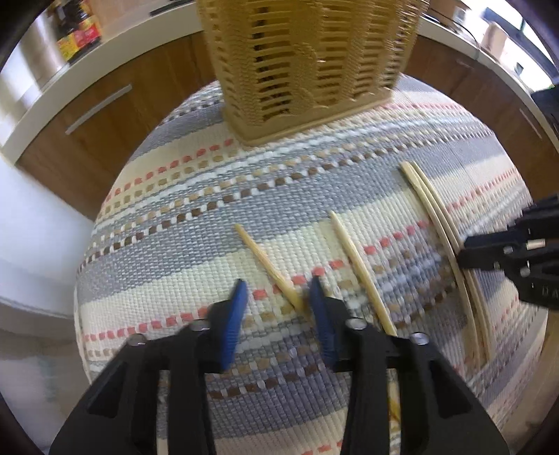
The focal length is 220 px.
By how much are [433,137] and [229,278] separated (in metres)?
0.241

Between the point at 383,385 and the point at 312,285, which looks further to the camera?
the point at 312,285

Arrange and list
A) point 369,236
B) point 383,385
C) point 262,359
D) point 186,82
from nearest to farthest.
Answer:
point 383,385, point 262,359, point 369,236, point 186,82

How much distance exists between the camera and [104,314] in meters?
0.122

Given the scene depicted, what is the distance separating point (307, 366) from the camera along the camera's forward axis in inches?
4.40

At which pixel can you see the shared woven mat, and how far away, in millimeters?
(196, 245), 140 millimeters

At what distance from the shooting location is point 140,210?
5.94 inches

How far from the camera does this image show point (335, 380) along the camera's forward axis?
0.353ft

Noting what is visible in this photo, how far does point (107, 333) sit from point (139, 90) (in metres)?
0.326

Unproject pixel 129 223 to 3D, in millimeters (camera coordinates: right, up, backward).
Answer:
(-125, 8, -148)

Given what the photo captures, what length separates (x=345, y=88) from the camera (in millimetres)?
143

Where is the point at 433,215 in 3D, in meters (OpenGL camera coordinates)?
(0.124, 0.014, -0.141)

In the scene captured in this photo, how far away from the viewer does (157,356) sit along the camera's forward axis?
0.207ft

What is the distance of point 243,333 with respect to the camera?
120 millimetres

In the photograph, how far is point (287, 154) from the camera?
162 millimetres

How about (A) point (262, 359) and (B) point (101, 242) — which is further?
(B) point (101, 242)

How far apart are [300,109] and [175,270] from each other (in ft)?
0.498

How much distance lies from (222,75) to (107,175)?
14.95 inches
